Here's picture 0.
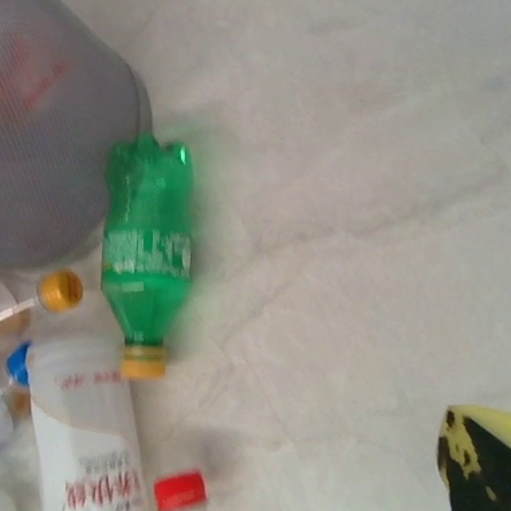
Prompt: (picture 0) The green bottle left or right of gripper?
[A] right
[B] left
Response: [B] left

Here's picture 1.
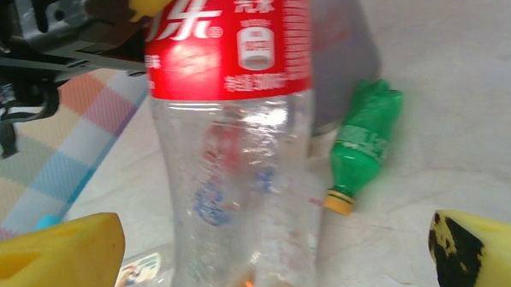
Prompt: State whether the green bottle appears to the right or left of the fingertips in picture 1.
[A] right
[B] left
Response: [A] right

